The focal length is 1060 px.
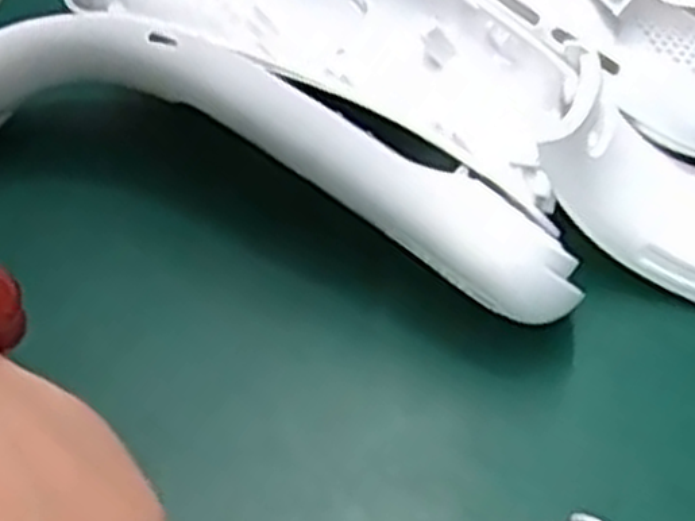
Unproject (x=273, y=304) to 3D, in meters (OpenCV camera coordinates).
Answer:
(-0.022, 0.013, 0.319)

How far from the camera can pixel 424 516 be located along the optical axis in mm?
277

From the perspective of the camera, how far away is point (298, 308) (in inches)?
12.51

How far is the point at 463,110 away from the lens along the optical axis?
0.316m

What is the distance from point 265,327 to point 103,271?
54mm

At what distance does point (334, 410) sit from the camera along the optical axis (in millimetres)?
294

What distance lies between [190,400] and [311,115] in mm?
86

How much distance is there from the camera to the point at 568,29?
0.313 metres

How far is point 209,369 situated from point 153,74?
0.085 m

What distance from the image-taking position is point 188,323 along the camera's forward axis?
31.7cm

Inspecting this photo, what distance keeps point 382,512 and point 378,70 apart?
134mm

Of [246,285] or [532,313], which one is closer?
[532,313]

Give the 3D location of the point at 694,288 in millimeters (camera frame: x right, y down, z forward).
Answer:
(101, 8, 307)

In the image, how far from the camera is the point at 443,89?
0.315m

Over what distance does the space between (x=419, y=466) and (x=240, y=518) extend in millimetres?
49

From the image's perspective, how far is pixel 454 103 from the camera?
317mm

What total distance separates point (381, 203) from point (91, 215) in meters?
0.103

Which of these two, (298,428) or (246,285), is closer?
(298,428)

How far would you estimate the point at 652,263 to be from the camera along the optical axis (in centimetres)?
30.5

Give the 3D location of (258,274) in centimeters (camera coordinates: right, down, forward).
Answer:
(-2.7, 0.4, 32.5)
